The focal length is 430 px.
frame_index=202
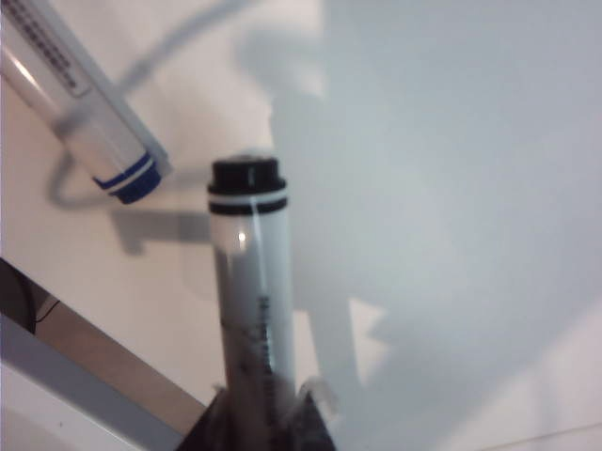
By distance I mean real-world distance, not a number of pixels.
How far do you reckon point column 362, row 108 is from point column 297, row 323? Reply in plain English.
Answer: The Euclidean distance from point column 362, row 108 to point column 297, row 323 measures 86 mm.
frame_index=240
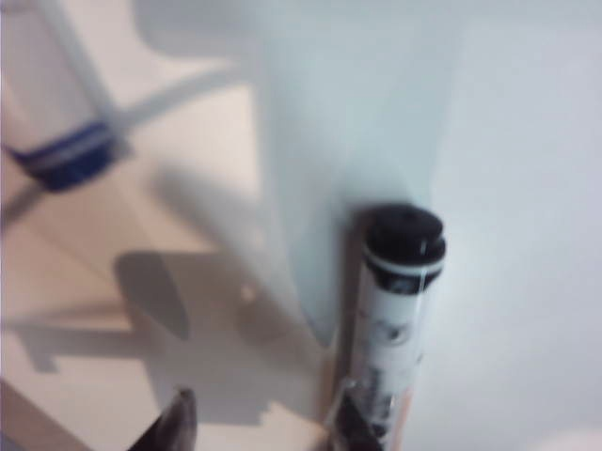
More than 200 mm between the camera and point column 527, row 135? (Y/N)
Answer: N
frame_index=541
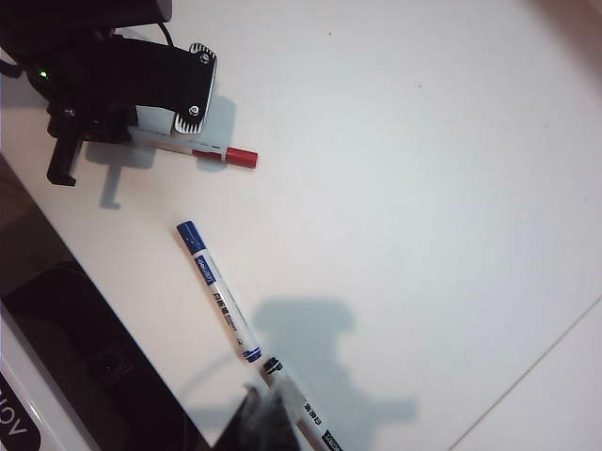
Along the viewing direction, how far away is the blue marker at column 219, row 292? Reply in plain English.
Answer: The range from the camera to the blue marker at column 219, row 292 is 393 mm.
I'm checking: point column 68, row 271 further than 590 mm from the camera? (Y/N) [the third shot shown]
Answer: Y
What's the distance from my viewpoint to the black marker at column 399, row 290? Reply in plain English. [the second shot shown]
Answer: The distance from the camera to the black marker at column 399, row 290 is 82 mm.
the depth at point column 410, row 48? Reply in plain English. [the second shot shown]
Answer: Point column 410, row 48 sits 72 mm from the camera.
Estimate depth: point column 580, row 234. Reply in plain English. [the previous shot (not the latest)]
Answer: Point column 580, row 234 lies at roughly 90 mm from the camera.
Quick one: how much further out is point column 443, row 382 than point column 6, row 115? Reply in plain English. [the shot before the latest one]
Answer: The difference in camera distance, point column 443, row 382 minus point column 6, row 115, is 51 mm.
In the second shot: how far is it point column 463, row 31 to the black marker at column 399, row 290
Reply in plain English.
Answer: The Euclidean distance from point column 463, row 31 to the black marker at column 399, row 290 measures 47 mm.
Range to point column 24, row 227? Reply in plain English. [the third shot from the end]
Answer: The estimated depth of point column 24, row 227 from the camera is 142 mm.
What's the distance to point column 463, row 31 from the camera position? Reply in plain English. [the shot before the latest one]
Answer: From the lens, point column 463, row 31 is about 71 mm away.
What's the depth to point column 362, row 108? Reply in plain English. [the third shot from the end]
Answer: In camera coordinates, point column 362, row 108 has a depth of 109 mm.
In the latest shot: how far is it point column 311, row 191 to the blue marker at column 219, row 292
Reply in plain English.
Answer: The blue marker at column 219, row 292 lies at a distance from point column 311, row 191 of about 139 mm.
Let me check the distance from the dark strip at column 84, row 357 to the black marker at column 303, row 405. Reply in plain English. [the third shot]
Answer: The dark strip at column 84, row 357 and the black marker at column 303, row 405 are 710 mm apart.
